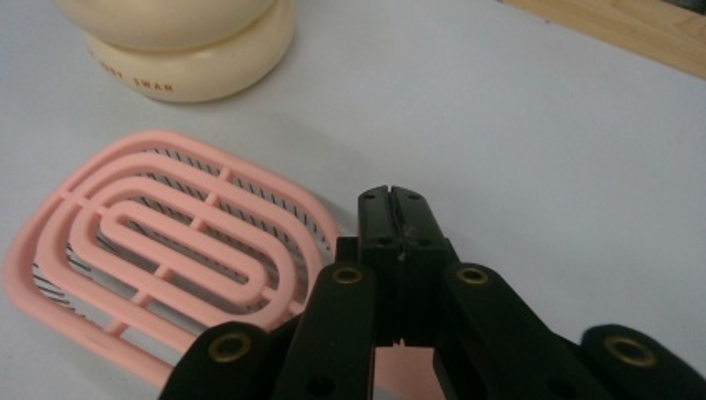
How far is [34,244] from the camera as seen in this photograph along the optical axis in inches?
4.76

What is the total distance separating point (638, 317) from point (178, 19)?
0.217 metres

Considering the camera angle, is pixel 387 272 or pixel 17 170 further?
pixel 17 170

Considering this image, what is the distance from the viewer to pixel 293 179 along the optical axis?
16.7 cm

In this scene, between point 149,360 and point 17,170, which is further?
point 17,170

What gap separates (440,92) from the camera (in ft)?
0.633

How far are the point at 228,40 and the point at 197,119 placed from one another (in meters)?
0.043

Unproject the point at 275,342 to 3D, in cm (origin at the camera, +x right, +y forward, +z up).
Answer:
(-1.3, 6.1, -2.4)

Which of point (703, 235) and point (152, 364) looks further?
point (703, 235)

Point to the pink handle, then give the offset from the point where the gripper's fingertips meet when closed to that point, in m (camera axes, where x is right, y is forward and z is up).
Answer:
(400,372), offset (0.006, 0.002, -0.048)

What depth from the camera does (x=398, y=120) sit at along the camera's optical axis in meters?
0.184

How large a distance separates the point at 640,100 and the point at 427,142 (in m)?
0.125

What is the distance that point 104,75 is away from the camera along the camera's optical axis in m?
0.187

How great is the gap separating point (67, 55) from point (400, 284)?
0.720ft

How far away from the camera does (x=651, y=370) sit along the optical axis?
5.2 centimetres

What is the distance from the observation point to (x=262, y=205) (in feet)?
0.404

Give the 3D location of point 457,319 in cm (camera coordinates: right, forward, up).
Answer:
(1.9, 6.5, -2.2)

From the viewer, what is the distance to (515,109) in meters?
0.191
